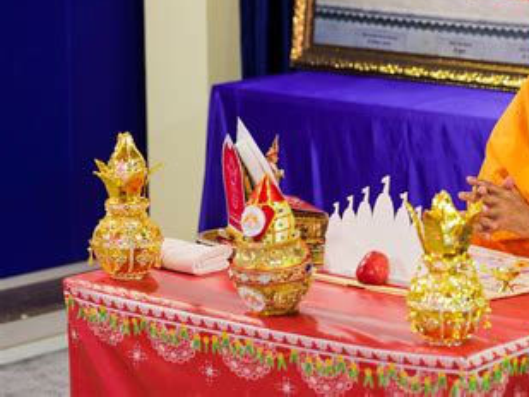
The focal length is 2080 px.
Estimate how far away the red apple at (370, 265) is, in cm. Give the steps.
Opposite edges: (372, 250), (372, 285)
Physical span ≈ 7.4 cm
Apparent span = 285 - 250 = 35 px
Distance = focal length * physical span / apparent span = 2080 * 7.4 / 35 = 439.8 cm
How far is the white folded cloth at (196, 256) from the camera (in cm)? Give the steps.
Opposite edges: (161, 254), (228, 263)
Physical span ≈ 14.7 cm
Apparent span = sqrt((228 - 161)^2 + (263 - 254)^2) = 68 px
Distance = focal length * physical span / apparent span = 2080 * 14.7 / 68 = 449.6 cm
